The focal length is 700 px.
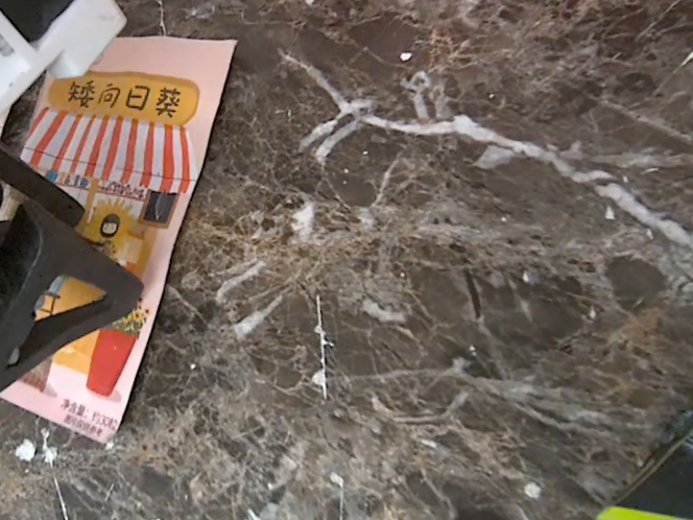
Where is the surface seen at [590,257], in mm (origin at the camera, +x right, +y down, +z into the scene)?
(77, -3, 259)

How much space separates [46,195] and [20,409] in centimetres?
8.7

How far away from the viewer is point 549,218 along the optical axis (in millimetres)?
266

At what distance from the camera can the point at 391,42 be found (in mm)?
299

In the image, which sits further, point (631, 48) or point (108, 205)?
point (108, 205)

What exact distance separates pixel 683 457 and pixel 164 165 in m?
0.209

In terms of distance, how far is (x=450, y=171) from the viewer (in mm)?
278

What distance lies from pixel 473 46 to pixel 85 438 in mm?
216

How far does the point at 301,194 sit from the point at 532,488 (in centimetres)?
12.3

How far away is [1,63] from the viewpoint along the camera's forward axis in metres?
0.190

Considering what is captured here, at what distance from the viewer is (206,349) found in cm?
28.0

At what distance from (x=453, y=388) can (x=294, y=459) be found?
2.35 inches

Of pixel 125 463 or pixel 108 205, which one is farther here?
pixel 108 205

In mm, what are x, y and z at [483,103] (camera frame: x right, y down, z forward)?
(49, -58, 283)

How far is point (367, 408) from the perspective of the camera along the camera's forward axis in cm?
26.1

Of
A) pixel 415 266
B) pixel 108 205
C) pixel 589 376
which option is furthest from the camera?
pixel 108 205

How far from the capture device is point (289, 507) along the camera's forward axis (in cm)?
25.8

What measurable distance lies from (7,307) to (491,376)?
160mm

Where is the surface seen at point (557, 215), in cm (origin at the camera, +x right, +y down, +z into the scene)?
(6.9, -1.7, 26.5)

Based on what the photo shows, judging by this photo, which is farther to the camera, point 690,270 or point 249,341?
point 249,341

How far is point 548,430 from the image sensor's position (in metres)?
0.248

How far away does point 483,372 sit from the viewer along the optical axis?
0.257 m

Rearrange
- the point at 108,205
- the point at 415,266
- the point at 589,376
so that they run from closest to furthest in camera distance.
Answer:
1. the point at 589,376
2. the point at 415,266
3. the point at 108,205
